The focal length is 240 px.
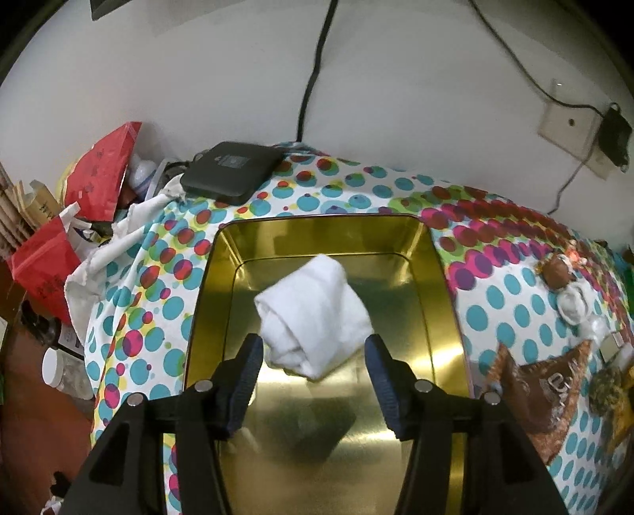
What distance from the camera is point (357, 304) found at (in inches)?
5.65

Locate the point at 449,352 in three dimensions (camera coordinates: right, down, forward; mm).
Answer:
(83, 48, 127)

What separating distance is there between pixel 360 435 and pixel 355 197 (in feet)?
0.744

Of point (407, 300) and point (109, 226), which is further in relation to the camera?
point (109, 226)

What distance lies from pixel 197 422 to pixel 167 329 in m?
0.159

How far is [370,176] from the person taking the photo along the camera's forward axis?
10.79 inches

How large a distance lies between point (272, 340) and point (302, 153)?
25.6 cm

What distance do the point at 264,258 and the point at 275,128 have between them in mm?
197

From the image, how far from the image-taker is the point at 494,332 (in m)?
0.164

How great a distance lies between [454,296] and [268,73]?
31.5cm

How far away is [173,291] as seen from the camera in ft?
0.670

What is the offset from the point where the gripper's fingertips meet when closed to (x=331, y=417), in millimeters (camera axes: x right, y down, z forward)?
(12, 61, 11)

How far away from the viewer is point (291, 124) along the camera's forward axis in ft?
0.898

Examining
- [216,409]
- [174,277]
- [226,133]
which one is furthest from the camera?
[226,133]

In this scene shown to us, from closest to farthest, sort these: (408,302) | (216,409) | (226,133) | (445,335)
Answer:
(216,409) → (445,335) → (408,302) → (226,133)

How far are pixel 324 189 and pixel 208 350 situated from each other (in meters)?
0.205

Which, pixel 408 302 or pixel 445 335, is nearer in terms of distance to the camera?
pixel 445 335

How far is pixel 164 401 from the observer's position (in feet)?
0.225

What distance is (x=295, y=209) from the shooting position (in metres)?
0.248

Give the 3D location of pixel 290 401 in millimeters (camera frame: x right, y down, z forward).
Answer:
(-16, 87, 149)

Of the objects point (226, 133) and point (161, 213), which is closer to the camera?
point (161, 213)

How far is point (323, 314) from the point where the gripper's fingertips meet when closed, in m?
0.014

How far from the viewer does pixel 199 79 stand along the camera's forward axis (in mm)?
223

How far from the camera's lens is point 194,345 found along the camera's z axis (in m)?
0.124

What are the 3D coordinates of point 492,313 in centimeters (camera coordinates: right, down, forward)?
(16.2, 3.6, 17.3)

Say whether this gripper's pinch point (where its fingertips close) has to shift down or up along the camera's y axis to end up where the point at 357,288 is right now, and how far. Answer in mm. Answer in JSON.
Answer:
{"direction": "up", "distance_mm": 23}

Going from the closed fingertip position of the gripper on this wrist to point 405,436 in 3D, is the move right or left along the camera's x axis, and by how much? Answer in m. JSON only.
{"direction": "right", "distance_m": 0.030}
